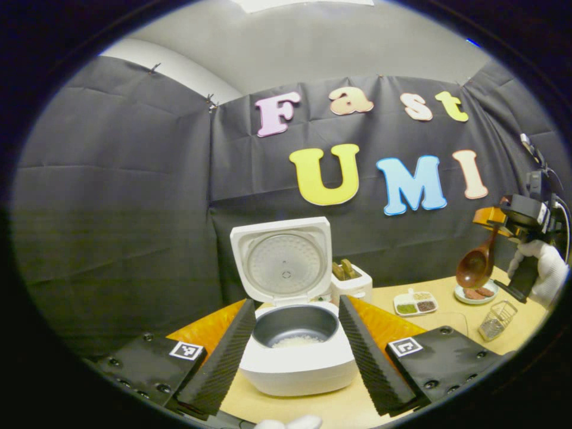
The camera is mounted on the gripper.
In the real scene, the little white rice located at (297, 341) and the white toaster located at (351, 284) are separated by 288 millimeters, point to point.
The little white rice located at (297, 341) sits 439 millimeters from the camera.
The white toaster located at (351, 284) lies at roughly 590 millimeters from the camera.
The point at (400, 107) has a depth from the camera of 799 millimeters.
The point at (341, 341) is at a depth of 319 millimeters.
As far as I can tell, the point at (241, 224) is 1086 millimeters from the camera.
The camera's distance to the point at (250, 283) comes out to 526 millimeters.
